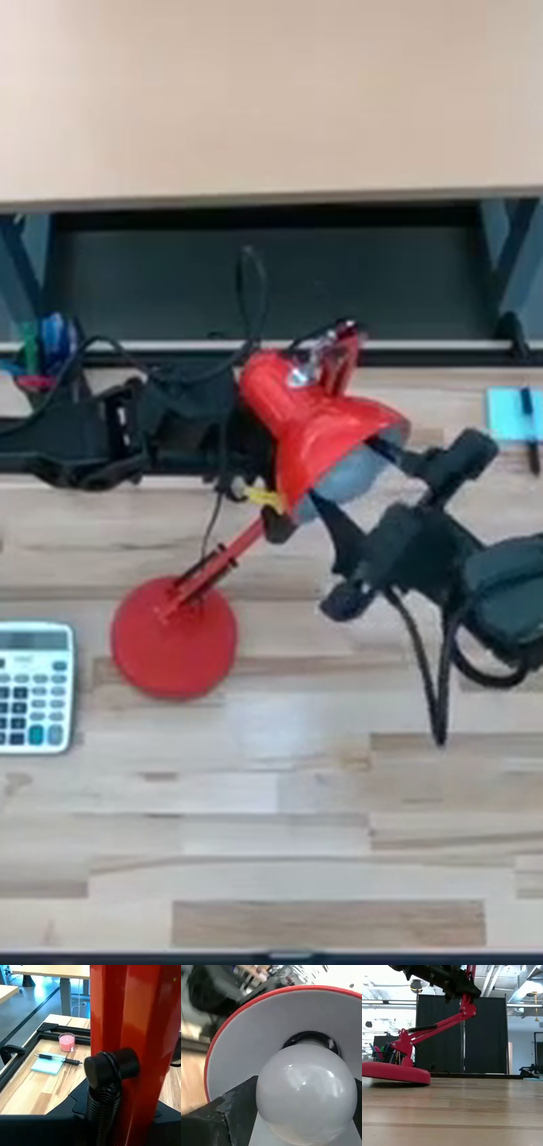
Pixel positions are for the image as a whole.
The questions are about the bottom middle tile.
> How far above or below the gripper's pointing line does the red lamp shade near (245, 1030) sit in the in-hand camera? Answer in a sentence.
Moving 3 centimeters up aligns it.
> Which way should the end effector shift to line up with the red lamp shade near (245, 1030), left or right? Tell me briefly.
Confirmed: left.
> How far back from the lens is the red lamp shade near (245, 1030)? Answer in a sentence.
Its depth is about 11 centimeters.
